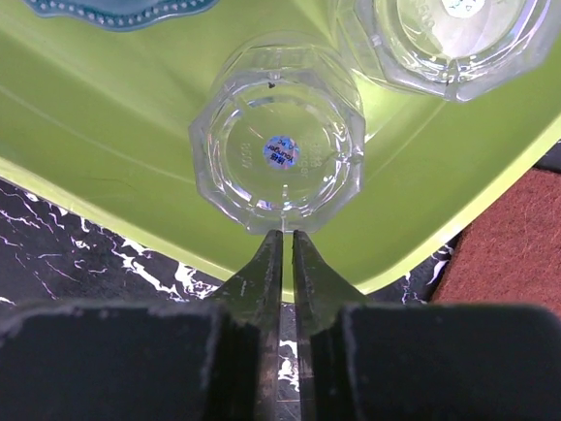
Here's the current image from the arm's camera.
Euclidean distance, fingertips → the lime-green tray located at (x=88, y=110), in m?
0.134 meters

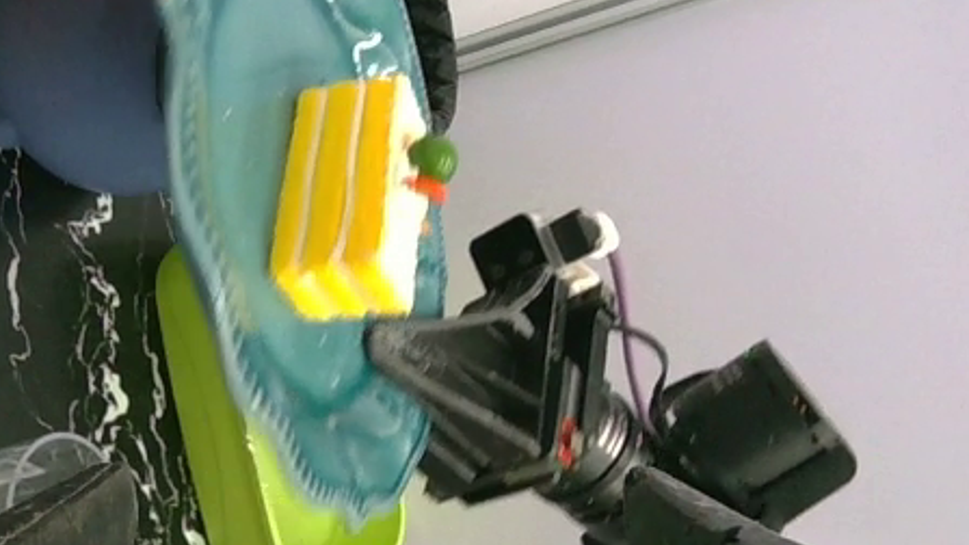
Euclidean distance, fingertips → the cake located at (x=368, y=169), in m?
0.117 meters

